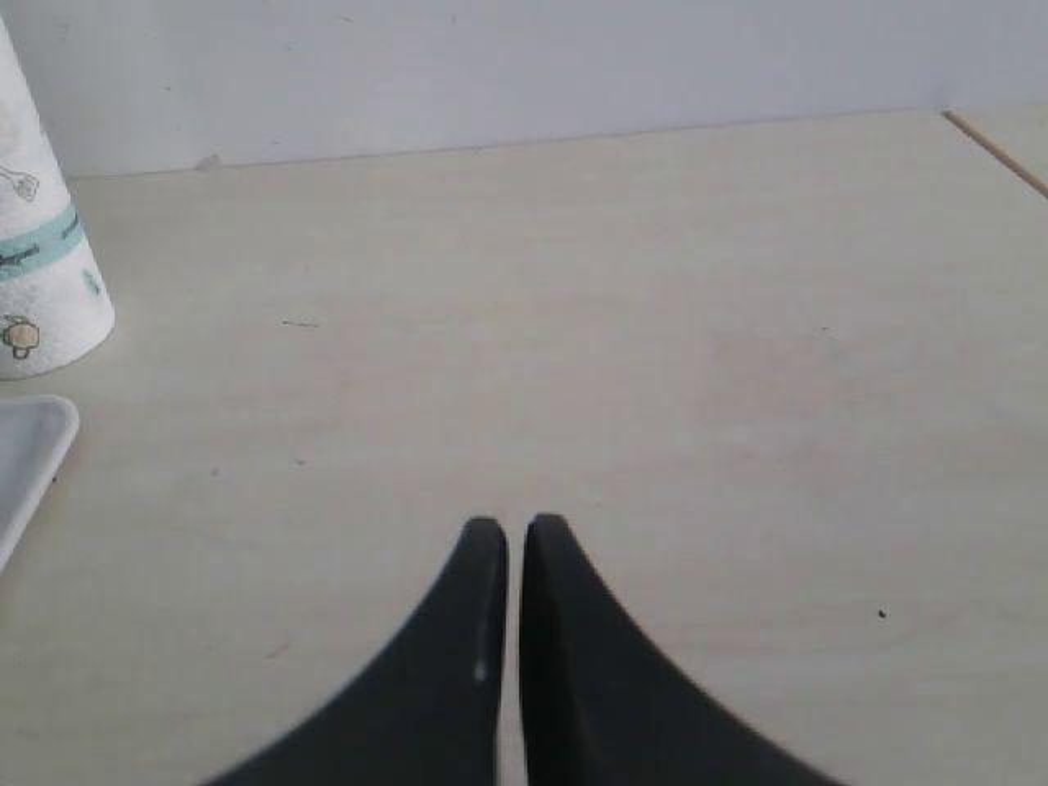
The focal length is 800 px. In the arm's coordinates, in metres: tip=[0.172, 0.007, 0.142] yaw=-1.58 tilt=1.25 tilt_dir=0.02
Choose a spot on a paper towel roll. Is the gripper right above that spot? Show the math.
Paper towel roll: at (56, 310)
Spot straight below the gripper: below the picture
Error right in the picture ≈ -0.258 m
Error up in the picture ≈ 0.283 m
Picture right, in the arm's axes = (cos(yaw), sin(yaw)) = (cos(-1.58), sin(-1.58)) = (-0.009, -1.000)
Picture up, in the arm's axes = (-sin(yaw), cos(yaw)) = (1.000, -0.009)
Move = error right * picture right + error up * picture up = -0.258 * (-0.009, -1.000) + 0.283 * (1.000, -0.009) = (0.285, 0.255) m
Target = tip + move = (0.172, 0.007) + (0.285, 0.255) = (0.457, 0.262) m
Length of the move = sqrt(0.285^2 + 0.255^2) = 0.382 m
Lined up (within 0.02 m)? 0.382 >= 0.02, so no
